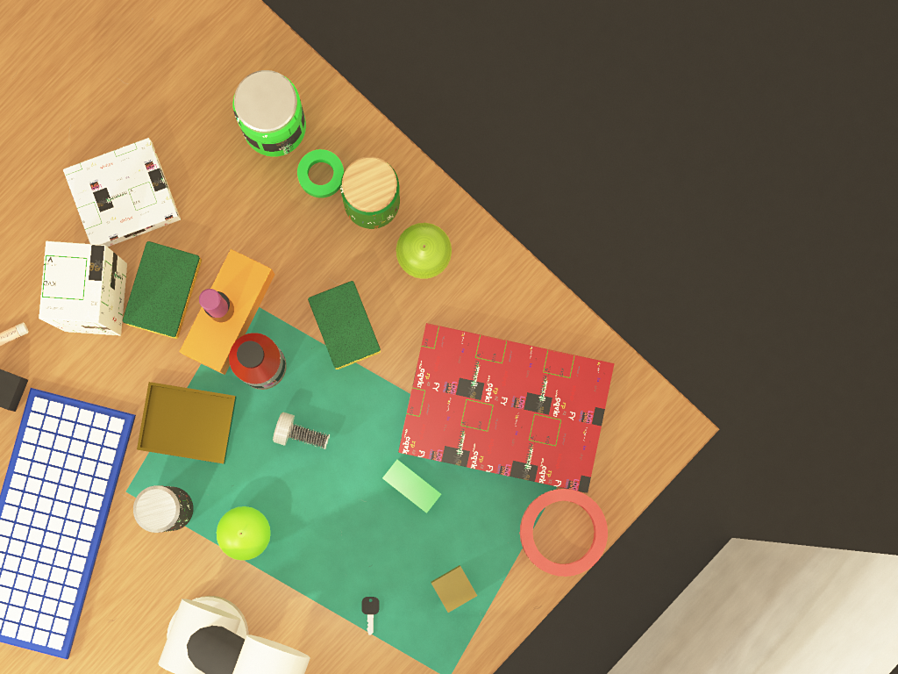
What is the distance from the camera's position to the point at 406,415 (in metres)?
2.144

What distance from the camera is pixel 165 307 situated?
2.143 metres

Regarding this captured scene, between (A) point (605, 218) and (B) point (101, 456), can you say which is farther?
(A) point (605, 218)

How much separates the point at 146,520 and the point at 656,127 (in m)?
1.420

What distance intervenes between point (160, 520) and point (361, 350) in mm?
320

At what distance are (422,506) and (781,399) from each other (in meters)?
1.111

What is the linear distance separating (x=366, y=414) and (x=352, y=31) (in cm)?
113.8

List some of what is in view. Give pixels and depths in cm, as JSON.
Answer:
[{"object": "cylinder", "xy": [213, 303], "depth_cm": 197.2}, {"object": "bolt", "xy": [297, 433], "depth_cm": 213.1}]

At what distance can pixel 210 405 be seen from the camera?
2.156 m

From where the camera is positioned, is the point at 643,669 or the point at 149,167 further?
the point at 643,669

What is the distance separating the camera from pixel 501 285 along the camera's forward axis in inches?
85.89

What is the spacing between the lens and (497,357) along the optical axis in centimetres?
215.3

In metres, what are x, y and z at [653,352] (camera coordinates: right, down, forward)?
(0.353, 0.026, 3.067)

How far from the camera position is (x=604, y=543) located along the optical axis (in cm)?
212.9

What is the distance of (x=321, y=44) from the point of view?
10.186 ft

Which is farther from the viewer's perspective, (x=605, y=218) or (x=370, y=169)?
(x=605, y=218)

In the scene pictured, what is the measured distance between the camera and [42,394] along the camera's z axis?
214.4cm

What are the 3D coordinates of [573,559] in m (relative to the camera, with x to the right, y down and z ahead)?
(0.150, 0.269, 2.152)
